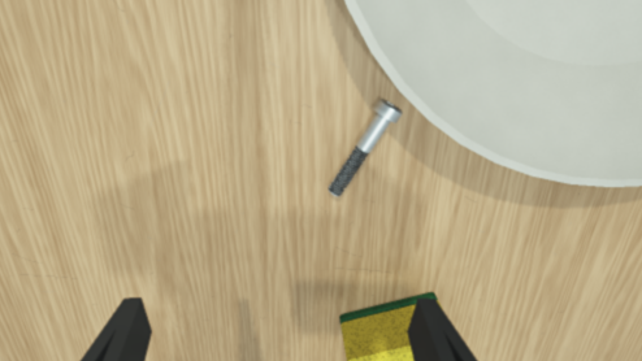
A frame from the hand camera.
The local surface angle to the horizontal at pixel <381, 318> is 86 deg.
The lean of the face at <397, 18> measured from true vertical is 50 deg.
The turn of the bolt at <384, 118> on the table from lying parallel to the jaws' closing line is 62 deg.
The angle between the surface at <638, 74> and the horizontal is 35 deg.
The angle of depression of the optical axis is 64 deg.
